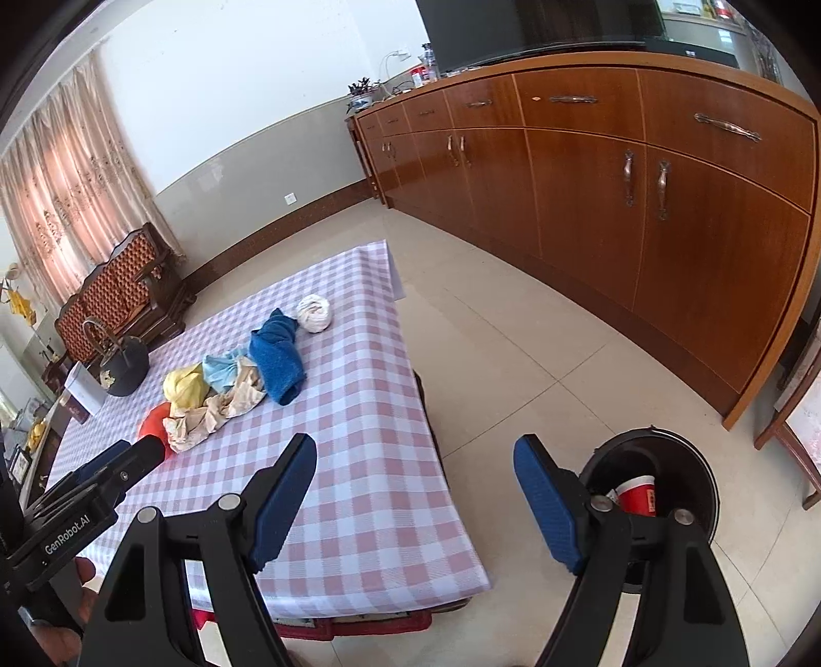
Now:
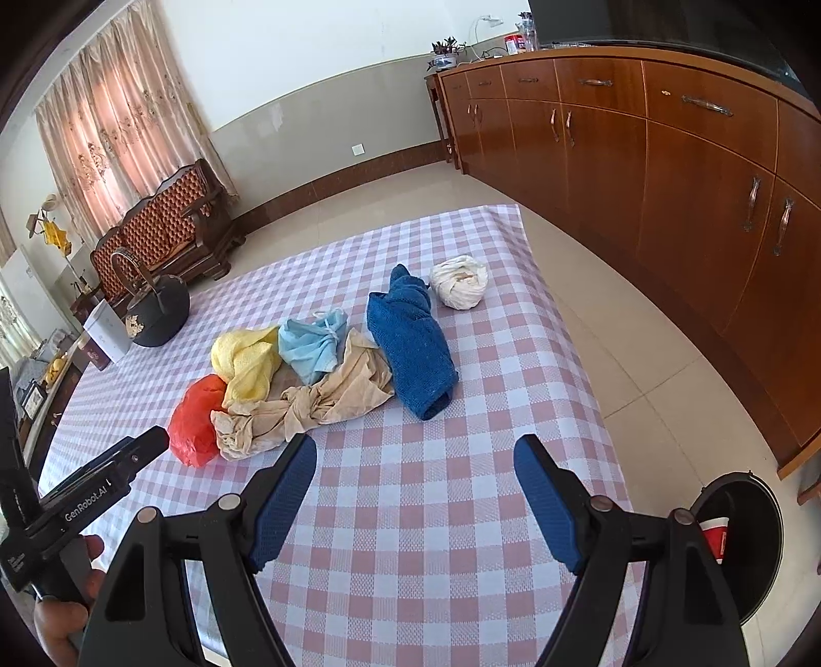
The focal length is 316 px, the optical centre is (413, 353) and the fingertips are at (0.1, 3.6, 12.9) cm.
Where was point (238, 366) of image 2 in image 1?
[178, 389]
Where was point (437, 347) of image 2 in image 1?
[288, 358]
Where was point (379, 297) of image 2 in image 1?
[255, 333]
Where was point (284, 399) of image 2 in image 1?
[205, 405]
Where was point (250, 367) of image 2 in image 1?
[185, 388]
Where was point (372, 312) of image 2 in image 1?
[251, 343]
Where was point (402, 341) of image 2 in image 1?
[266, 358]
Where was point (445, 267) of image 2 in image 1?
[302, 305]
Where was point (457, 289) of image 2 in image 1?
[311, 319]
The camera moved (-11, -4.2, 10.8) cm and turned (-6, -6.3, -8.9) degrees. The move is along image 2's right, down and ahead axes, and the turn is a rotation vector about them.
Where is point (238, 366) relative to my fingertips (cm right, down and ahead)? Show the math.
Same point in image 1: (178, 389)
Lens distortion: significant, but it mostly cancels in the depth
Corrected for the turn = (178, 389) rotated by (6, 6.3, 8.9) degrees = (228, 323)
Parallax in y = 323 - 366 = -43 px
Pixels from centre = 323 - 353 = -30 px
Depth = (focal length * move down - pixels from centre * move ahead) / parallax = (316 * (-4.2) - (-30) * 10.8) / (-43) = (-1327.2 - (-324)) / (-43) = -1003.2 / (-43) = 23.3 cm
Right of the camera ~ -14.6 cm
Down from the camera ~ 1.1 cm
From the fingertips = (right, down, depth) - fingertips = (-14.6, 1.1, 23.3) - (0.1, 3.6, 12.9) = (-14.7, -2.5, 10.4) cm
Is that point where the fingertips would close? no
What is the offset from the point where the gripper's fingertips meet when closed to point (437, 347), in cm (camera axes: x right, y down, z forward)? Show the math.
Same point in image 1: (288, 358)
Lens distortion: too large to triangulate
Depth by eye ~ 21.8 cm
Right of the camera = (x - centre x) * depth / focal length = (437 - 413) * 21.8 / 316 = 1.7 cm
Down from the camera = (y - centre y) * depth / focal length = (347 - 353) * 21.8 / 316 = -0.4 cm
From the fingertips = (right, down, depth) - fingertips = (1.7, -0.4, 21.8) - (0.1, 3.6, 12.9) = (1.6, -4.0, 8.9) cm
Is that point where the fingertips would close? no
